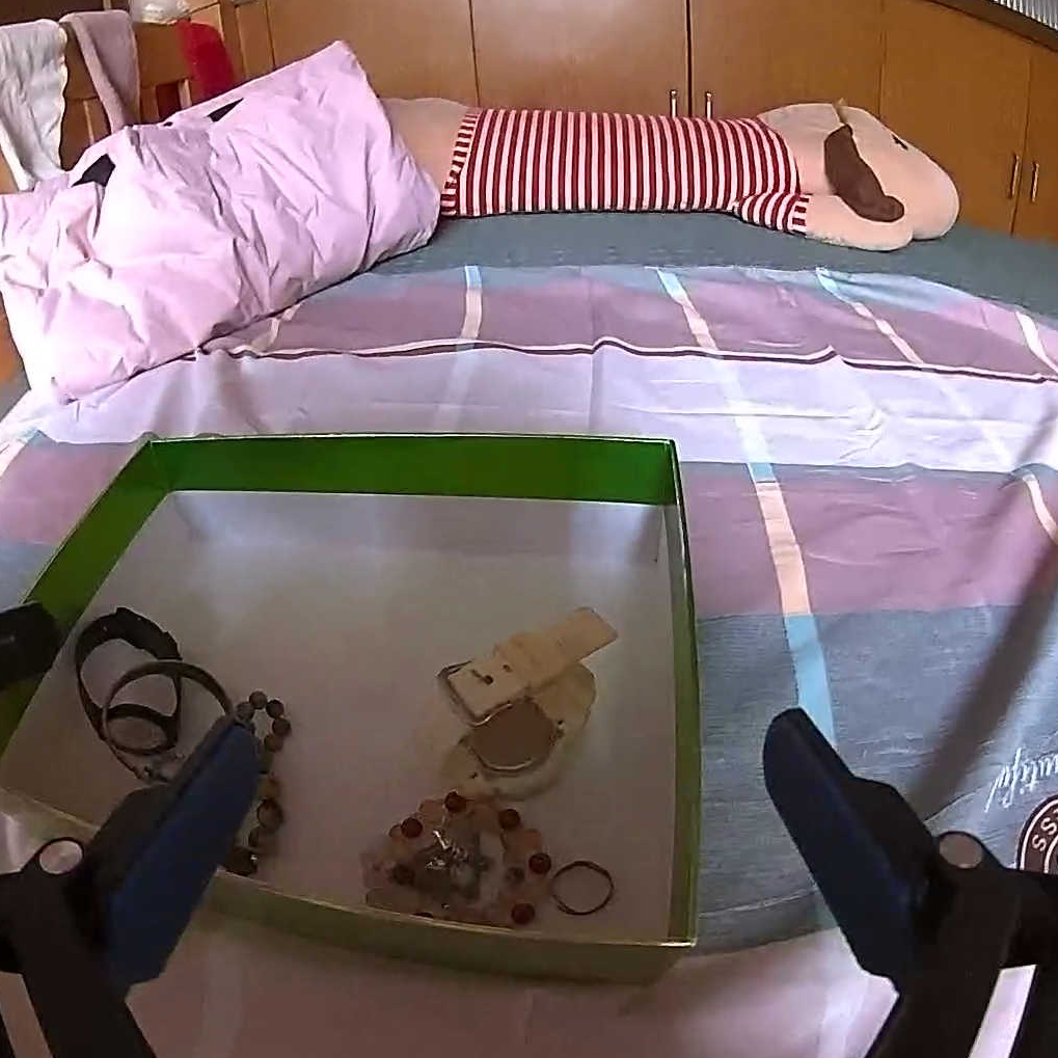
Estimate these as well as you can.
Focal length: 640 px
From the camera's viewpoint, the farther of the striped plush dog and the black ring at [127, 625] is the striped plush dog.
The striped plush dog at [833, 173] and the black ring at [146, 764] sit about 1030 millimetres from each other.
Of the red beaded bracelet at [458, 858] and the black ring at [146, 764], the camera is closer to the red beaded bracelet.
